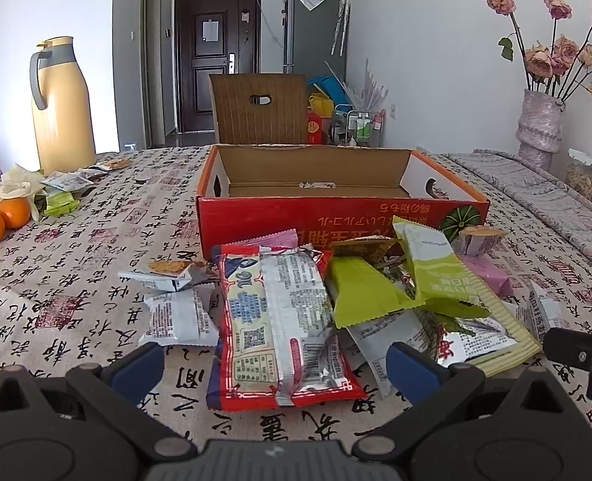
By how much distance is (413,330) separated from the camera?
225 mm

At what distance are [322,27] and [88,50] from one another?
2025 millimetres

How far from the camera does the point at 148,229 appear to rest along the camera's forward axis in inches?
16.16

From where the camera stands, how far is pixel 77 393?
68 millimetres

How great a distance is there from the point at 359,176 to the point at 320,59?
9.262 ft

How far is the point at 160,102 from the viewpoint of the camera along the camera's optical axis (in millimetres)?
3639

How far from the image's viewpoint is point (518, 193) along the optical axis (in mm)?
603

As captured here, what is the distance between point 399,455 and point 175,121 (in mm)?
4924

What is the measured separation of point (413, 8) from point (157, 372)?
210.2 cm

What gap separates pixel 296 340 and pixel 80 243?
318 mm

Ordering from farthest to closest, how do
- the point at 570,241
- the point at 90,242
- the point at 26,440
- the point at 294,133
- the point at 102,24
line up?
the point at 102,24, the point at 294,133, the point at 570,241, the point at 90,242, the point at 26,440

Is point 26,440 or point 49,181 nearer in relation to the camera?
point 26,440

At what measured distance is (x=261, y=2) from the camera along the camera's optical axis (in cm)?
389.5

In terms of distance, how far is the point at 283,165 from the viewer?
21.30 inches

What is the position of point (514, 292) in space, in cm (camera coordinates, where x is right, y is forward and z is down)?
(24.0, 32.4, 5.3)

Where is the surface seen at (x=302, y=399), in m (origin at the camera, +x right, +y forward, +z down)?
(0.005, 0.195, 0.095)

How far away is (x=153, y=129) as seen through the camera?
365.6cm

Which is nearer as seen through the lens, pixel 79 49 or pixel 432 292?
pixel 432 292

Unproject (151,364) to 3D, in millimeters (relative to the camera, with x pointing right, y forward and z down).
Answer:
(-52, 112, 44)

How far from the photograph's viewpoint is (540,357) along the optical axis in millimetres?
238

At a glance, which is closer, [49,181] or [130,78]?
[49,181]

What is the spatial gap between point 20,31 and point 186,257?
325.0 centimetres

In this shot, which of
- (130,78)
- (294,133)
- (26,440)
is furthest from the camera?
(130,78)
